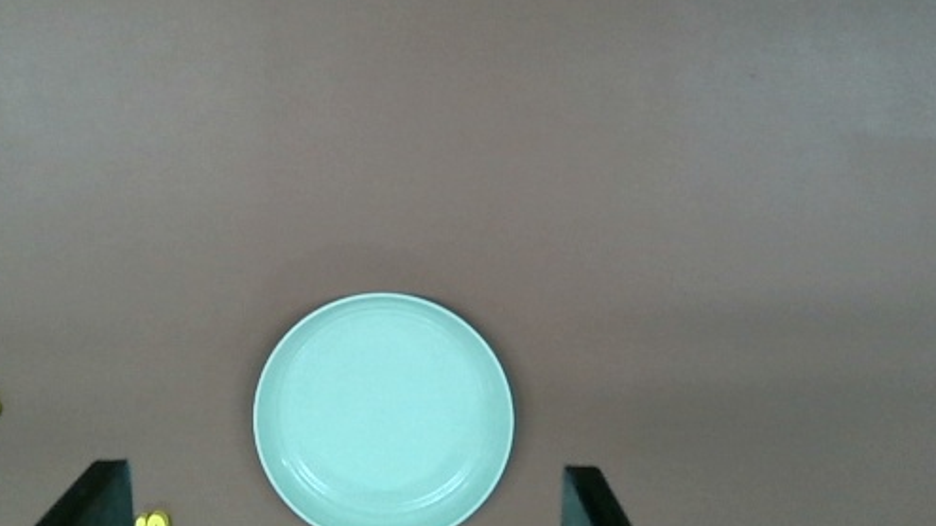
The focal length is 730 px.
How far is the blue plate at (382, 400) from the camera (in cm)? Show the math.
Real span ≈ 19.8 cm
Edges: (254, 420), (513, 420)
Apparent span = 513 - 254 = 259 px
Distance = focal length · real span / apparent span = 730 · 19.8 / 259 = 55.8 cm
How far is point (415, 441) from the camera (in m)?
0.57
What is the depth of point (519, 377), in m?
0.58
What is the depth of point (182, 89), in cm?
56.9
